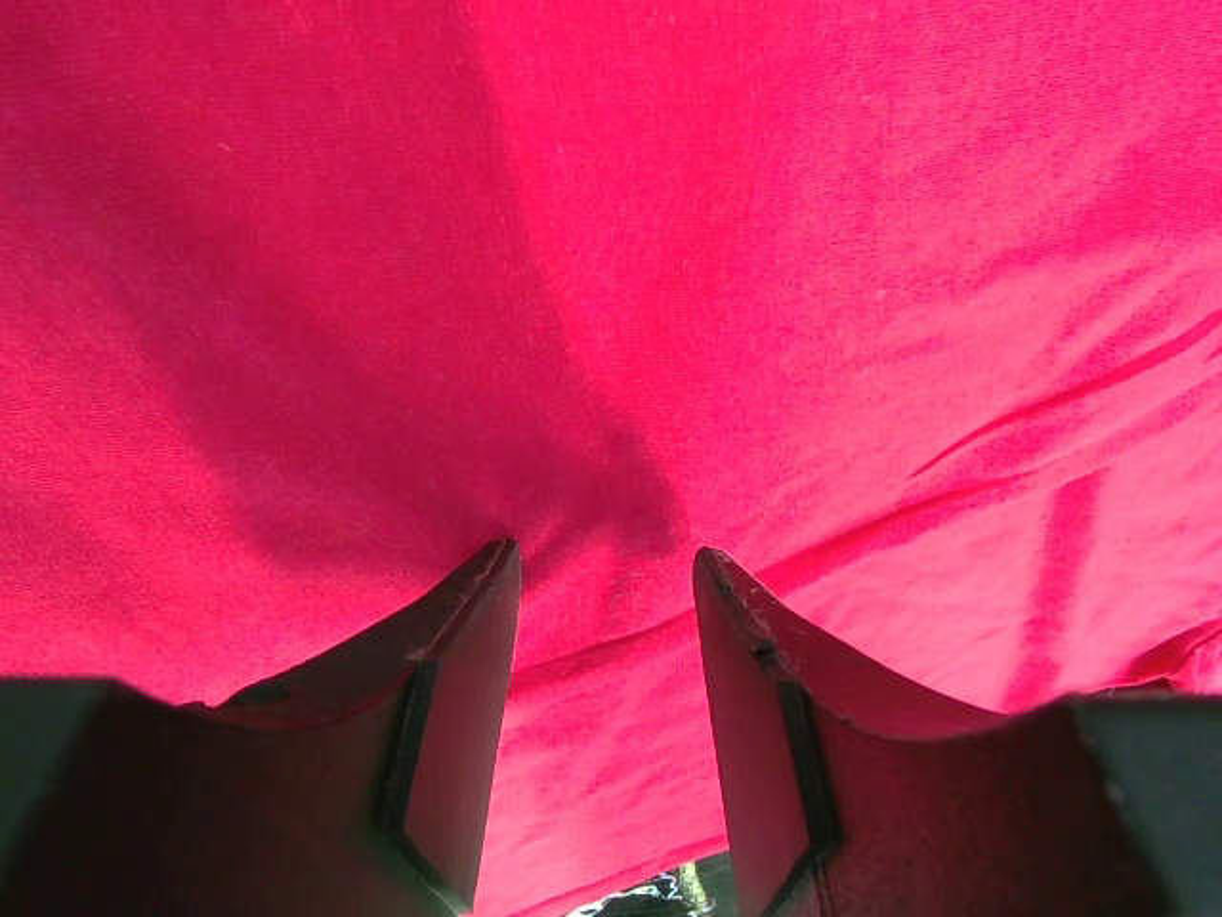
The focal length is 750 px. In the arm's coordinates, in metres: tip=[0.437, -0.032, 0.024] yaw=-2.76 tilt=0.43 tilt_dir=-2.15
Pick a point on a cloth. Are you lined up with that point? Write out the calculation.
Cloth: pixel (833, 291)
Spot straight below the gripper: (587, 530)
Gap right in the picture ≈ 0.049 m
Gap up in the picture ≈ 0.048 m
Picture right, in the arm's axes = (cos(yaw), sin(yaw)) = (cos(-2.76), sin(-2.76)) = (-0.928, -0.372)
Picture up, in the arm's axes = (-sin(yaw), cos(yaw)) = (0.372, -0.928)
Move = gap right × picture right + gap up × picture up = 0.049 × (-0.928, -0.372) + 0.048 × (0.372, -0.928) = (-0.028, -0.063) m
Target = tip + move = (0.437, -0.032) + (-0.028, -0.063) = (0.409, -0.095) m
Distance to move = √((-0.028)² + (-0.063)²) = 0.069 m
Lined up (within 0.02 m)? 0.069 ≥ 0.02, so no
